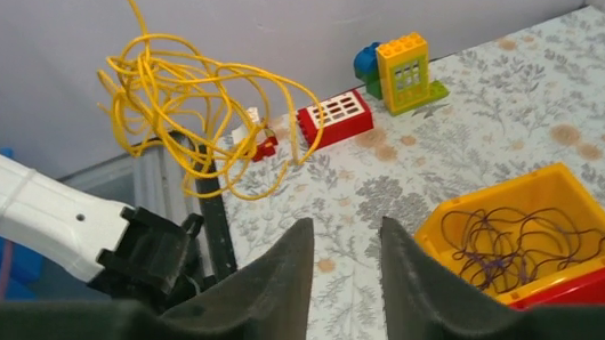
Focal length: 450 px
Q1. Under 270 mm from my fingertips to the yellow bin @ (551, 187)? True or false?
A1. false

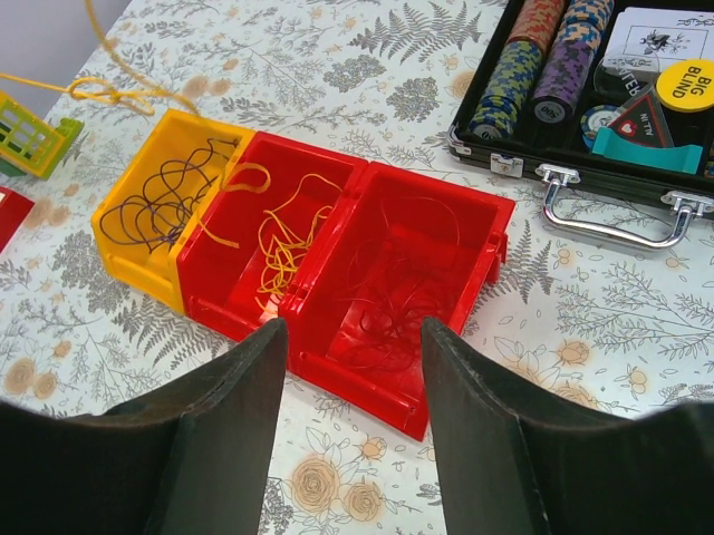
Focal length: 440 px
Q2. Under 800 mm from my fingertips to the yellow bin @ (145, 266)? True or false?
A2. true

